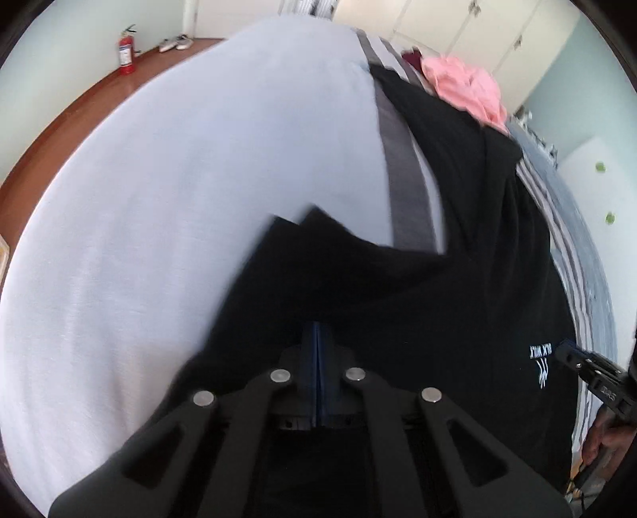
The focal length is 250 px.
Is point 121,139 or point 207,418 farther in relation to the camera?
point 121,139

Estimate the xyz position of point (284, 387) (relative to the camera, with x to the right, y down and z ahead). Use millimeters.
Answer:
(-10, 45, 79)

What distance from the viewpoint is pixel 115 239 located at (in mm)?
92

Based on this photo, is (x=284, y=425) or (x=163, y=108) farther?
(x=163, y=108)

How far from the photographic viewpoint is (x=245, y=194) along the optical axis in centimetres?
12.8

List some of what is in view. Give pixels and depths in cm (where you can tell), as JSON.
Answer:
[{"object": "red fire extinguisher", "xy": [126, 50]}, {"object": "bed", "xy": [199, 179], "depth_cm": 12.1}, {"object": "black shirt", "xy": [438, 299]}, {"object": "wooden floor", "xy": [60, 132]}]

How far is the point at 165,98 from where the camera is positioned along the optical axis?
14.2 cm

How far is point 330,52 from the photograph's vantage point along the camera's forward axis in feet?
0.930

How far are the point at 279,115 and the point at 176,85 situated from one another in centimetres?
10.6

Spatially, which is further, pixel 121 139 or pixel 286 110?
pixel 286 110

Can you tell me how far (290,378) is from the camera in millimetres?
83

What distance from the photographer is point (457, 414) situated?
5.6 cm

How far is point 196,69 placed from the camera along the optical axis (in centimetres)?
17.0

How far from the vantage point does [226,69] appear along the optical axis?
7.12 inches

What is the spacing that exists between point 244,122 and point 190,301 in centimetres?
12.9

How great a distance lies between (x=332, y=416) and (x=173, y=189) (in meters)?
0.129

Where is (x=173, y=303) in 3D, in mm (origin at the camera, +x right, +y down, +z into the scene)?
(-61, 18, 95)

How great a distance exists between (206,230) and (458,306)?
16.7 cm
